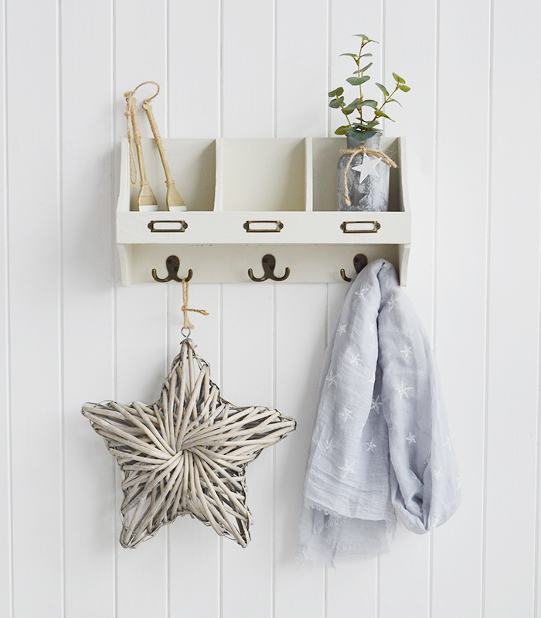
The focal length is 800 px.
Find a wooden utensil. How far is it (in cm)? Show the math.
Position in the image: (145, 189)
Endpoints: (137, 87), (147, 210)
Apparent size = √((147 - 137)² + (210 - 87)²) = 123 px
True size ≈ 19.2 cm
Distance from the camera = focal length · true size / apparent size = 800 · 19.2 / 123 = 124.9 cm
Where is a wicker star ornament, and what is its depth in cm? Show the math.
Position in the image: (185, 452)
Endpoints: (120, 543), (224, 401)
Apparent size = √((224 - 120)² + (543 - 401)²) = 176 px
True size ≈ 26.6 cm
Distance from the camera = focal length · true size / apparent size = 800 · 26.6 / 176 = 120.9 cm
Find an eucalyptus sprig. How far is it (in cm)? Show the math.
Position in the image: (360, 101)
Endpoints: (358, 141), (371, 39)
Apparent size = √((371 - 358)² + (141 - 39)²) = 103 px
True size ≈ 15.4 cm
Distance from the camera = focal length · true size / apparent size = 800 · 15.4 / 103 = 119.6 cm
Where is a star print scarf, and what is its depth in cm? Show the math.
Position in the image: (375, 428)
Endpoints: (366, 554), (389, 264)
Apparent size = √((389 - 366)² + (554 - 264)²) = 291 px
True size ≈ 45.0 cm
Distance from the camera = focal length · true size / apparent size = 800 · 45.0 / 291 = 123.7 cm
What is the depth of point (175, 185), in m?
1.276
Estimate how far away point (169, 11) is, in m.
1.275
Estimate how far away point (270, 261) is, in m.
1.281
